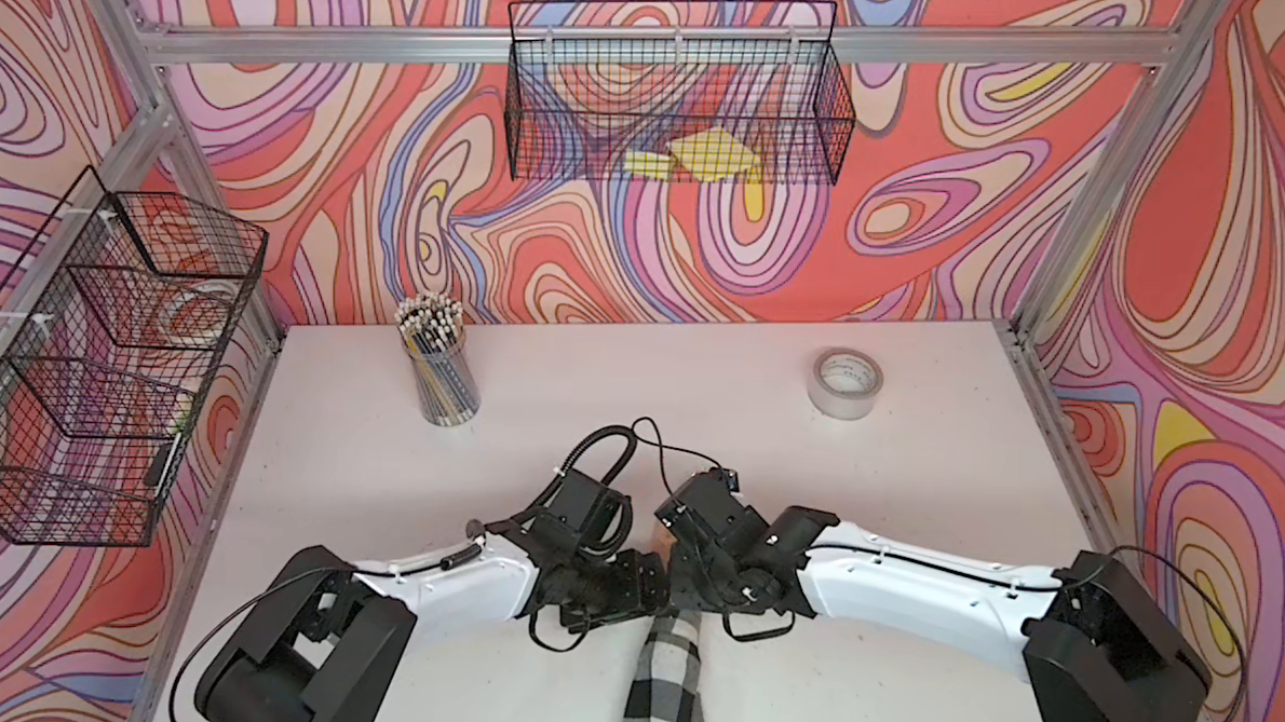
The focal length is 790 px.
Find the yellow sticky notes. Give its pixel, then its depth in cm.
(712, 153), 92.6 cm
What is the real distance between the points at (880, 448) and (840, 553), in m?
0.547
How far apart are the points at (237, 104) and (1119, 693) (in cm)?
106.6
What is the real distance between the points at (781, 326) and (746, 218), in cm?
19.7
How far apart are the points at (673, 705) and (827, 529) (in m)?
0.305
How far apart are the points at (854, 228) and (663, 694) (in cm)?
70.9
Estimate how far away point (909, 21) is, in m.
0.927
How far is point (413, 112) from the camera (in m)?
1.000
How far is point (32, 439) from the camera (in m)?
0.716
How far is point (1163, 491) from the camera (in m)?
0.965
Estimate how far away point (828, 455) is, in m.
1.106
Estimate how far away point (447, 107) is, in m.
0.996
